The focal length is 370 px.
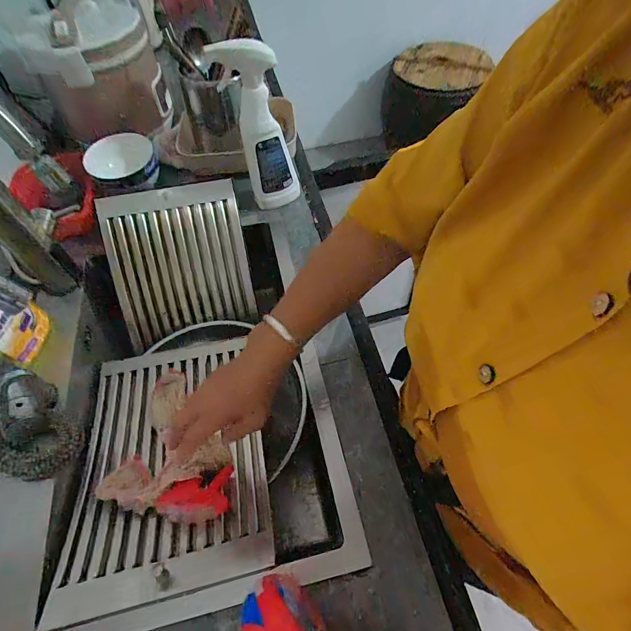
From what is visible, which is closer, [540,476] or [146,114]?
[540,476]

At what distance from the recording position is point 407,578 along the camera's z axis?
0.382 metres

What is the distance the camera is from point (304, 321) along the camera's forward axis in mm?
423

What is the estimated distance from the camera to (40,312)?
53.6 cm

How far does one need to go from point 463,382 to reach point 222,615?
1.136 ft

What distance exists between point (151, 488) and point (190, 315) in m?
0.357

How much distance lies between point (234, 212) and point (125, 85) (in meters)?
0.308

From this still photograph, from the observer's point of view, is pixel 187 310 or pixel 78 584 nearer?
pixel 78 584

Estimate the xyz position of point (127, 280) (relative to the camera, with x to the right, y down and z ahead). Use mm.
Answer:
(-338, -62, 668)

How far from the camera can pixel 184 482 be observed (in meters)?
0.449

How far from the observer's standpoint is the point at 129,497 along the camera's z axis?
1.508 ft

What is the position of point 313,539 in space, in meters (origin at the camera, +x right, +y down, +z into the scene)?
(-0.003, 0.343, 0.568)

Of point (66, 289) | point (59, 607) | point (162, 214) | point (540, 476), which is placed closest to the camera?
point (540, 476)

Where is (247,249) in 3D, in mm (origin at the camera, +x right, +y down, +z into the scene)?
(-136, -133, 746)

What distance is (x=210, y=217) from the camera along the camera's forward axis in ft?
2.276

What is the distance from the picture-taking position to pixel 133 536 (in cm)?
43.3

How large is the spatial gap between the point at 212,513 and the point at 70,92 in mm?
772

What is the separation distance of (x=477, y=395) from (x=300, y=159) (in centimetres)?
62.6

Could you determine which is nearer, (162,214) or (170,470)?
(170,470)

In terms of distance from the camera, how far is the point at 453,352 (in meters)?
0.270

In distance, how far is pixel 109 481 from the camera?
483mm

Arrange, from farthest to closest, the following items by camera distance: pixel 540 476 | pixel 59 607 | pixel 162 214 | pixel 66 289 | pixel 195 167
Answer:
pixel 195 167, pixel 162 214, pixel 66 289, pixel 59 607, pixel 540 476

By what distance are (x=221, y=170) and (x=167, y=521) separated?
630 millimetres
